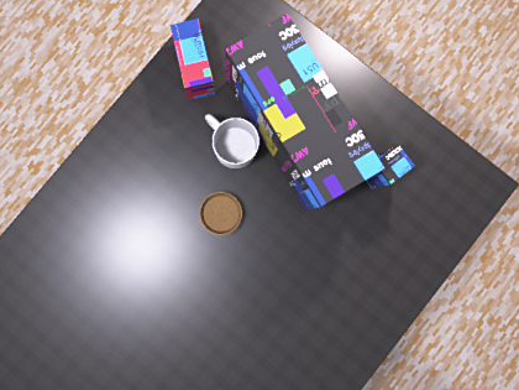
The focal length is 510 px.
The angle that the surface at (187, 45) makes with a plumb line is 90 degrees.
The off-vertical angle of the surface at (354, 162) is 90 degrees.
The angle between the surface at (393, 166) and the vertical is 90 degrees.
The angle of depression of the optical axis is 86 degrees.
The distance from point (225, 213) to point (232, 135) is 0.133 m.
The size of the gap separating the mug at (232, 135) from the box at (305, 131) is 0.010 m.
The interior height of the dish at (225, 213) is 0.015 m.
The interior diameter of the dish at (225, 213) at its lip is 0.067 m.
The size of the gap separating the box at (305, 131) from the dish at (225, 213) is 0.089 m.
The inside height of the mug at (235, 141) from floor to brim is 0.069 m.
